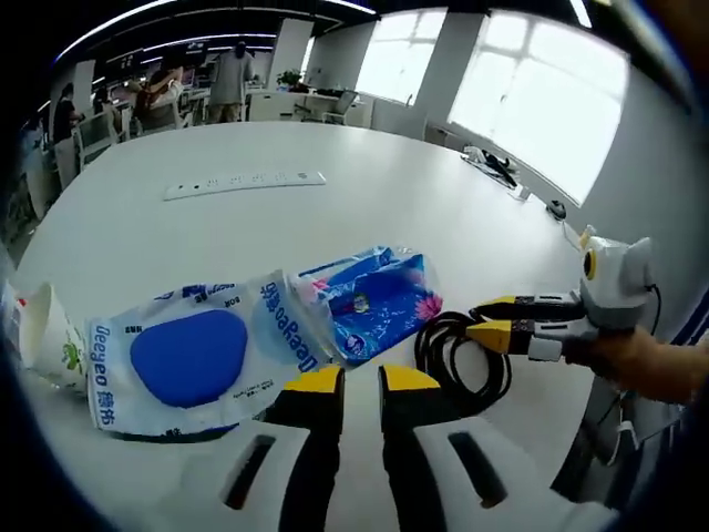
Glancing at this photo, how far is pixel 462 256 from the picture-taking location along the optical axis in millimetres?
346

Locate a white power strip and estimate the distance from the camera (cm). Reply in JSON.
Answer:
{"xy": [244, 183], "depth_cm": 34.6}

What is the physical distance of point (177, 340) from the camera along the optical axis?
135mm

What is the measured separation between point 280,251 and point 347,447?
0.681ft

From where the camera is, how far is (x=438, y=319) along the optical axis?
22.8cm

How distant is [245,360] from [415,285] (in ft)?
0.597

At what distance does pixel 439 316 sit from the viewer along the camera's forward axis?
23.1 cm

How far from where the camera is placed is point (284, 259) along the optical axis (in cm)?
24.5

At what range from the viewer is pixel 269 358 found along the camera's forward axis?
0.155m

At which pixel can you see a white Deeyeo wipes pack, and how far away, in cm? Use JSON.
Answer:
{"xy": [194, 356], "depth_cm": 13.2}

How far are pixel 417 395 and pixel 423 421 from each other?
0.017 meters

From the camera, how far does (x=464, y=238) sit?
1.288 feet

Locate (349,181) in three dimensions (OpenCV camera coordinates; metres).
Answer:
(-0.024, -0.163, 0.439)

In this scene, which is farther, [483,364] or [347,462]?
[483,364]

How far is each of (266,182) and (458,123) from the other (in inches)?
105.16

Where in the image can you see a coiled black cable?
(461, 349)

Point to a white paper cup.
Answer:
(44, 338)

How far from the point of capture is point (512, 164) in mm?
1168

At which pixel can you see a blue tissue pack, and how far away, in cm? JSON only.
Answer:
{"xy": [377, 299], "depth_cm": 22.4}

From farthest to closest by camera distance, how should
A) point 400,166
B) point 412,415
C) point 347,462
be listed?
point 400,166, point 347,462, point 412,415

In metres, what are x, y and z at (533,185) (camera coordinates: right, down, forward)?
(1.574, -0.719, 1.630)

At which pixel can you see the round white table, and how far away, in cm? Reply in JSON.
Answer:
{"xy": [443, 211], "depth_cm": 45.6}

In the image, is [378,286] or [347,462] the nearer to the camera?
[347,462]
